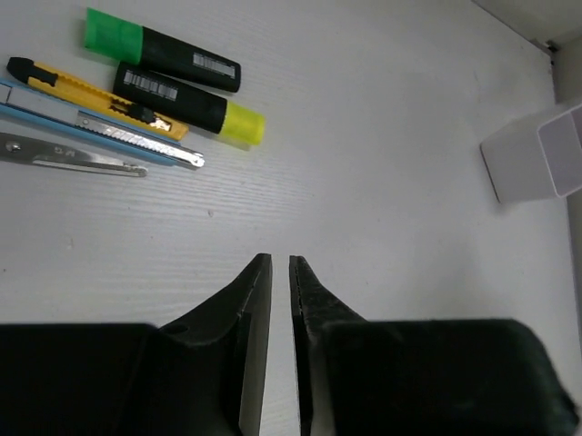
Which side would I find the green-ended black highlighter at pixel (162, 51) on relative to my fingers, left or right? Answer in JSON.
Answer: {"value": "left"}
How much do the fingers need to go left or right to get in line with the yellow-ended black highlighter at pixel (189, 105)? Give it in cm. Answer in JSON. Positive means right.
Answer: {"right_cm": -6.5}
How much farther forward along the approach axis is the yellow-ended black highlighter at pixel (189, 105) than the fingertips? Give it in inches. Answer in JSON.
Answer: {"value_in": 5.3}
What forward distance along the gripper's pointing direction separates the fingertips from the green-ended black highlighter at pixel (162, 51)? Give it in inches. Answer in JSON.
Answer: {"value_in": 6.1}
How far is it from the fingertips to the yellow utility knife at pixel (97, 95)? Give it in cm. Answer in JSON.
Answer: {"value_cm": 16.7}
